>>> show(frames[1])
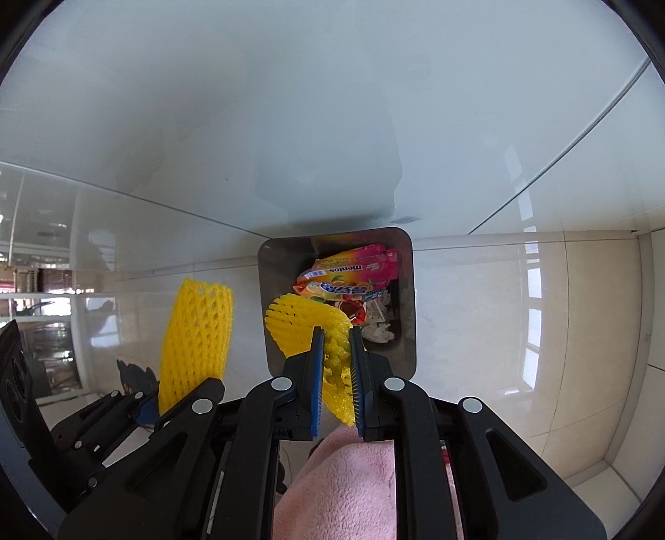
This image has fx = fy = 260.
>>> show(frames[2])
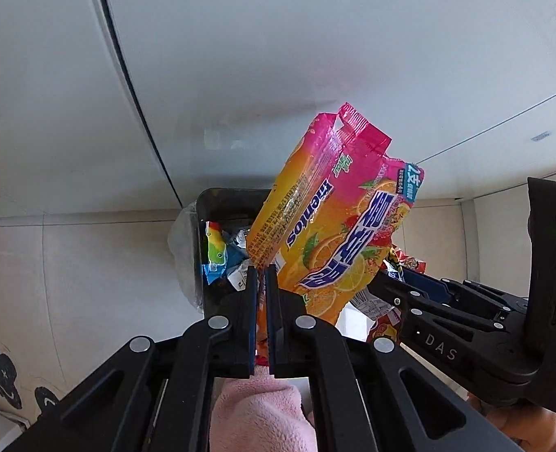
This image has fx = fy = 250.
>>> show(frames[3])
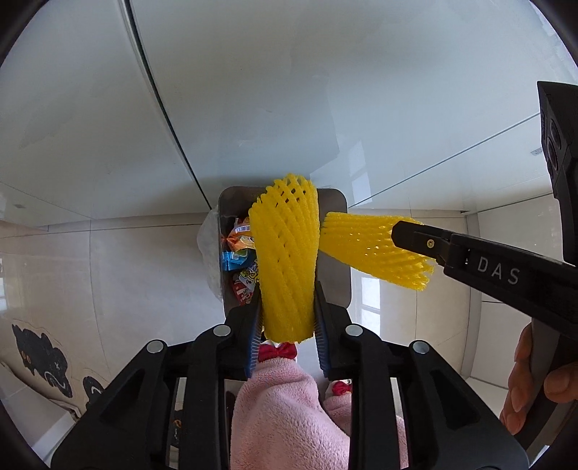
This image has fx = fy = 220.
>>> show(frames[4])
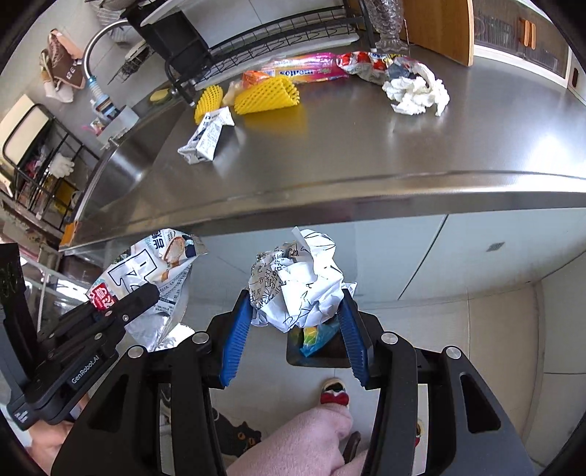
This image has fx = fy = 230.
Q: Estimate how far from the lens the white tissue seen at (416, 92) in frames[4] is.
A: The white tissue seen at (416, 92) in frames[4] sits about 17.7 centimeters away.
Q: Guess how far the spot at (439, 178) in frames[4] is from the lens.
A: Somewhere near 15.5 centimeters.
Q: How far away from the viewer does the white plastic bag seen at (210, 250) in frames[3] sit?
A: The camera is 39.5 centimeters from the white plastic bag seen at (210, 250) in frames[3].
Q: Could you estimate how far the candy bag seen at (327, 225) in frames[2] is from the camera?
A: Its depth is about 14.2 centimeters.
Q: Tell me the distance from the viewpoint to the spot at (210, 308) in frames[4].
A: 110.7 centimeters, roughly.
